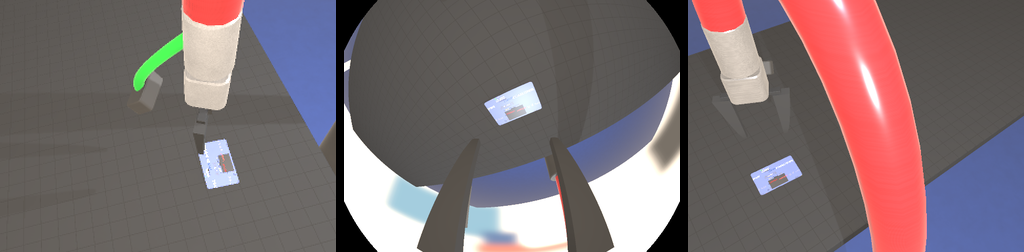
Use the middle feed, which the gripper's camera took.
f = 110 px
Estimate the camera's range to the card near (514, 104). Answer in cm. 18.9
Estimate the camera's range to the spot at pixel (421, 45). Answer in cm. 10.7
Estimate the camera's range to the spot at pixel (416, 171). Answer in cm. 36.2
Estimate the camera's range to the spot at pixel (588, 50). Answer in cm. 12.8
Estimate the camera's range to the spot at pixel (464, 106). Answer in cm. 18.8
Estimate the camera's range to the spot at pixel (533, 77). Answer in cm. 16.2
